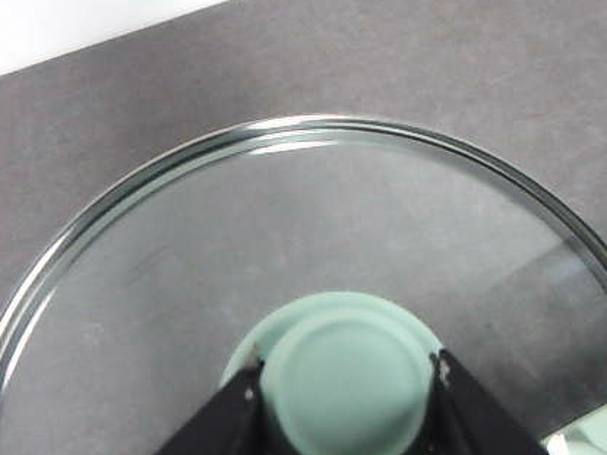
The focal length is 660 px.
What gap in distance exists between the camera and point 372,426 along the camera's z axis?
0.334ft

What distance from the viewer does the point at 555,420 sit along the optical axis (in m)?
0.375

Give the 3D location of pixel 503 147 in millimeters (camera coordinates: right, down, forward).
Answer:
(139, -56, 453)

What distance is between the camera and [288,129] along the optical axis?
170mm

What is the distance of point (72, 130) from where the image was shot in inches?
18.08

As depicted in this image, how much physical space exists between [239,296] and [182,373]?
5.4 centimetres

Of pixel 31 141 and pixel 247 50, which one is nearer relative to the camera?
pixel 31 141

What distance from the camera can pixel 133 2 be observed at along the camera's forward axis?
0.472 meters

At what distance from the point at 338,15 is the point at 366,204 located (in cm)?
17.3

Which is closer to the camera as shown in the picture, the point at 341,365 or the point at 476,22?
the point at 341,365

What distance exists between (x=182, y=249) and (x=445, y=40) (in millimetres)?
256

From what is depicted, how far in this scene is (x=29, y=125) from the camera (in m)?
0.461

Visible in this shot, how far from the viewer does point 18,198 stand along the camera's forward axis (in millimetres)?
439

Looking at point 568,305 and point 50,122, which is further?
point 50,122

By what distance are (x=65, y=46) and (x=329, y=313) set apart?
43.2cm

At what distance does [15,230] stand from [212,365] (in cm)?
15.4

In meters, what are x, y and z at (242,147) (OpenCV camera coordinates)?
(-0.015, -0.020, 0.169)

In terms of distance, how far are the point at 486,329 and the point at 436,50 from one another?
0.704 ft

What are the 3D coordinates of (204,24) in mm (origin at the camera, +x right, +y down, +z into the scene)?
(-74, -151, 499)

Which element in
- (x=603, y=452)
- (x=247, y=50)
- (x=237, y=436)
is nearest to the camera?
(x=237, y=436)

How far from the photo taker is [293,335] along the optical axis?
108mm

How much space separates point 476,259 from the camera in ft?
1.333

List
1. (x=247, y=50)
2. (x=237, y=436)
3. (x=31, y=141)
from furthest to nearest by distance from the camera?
(x=247, y=50) > (x=31, y=141) > (x=237, y=436)
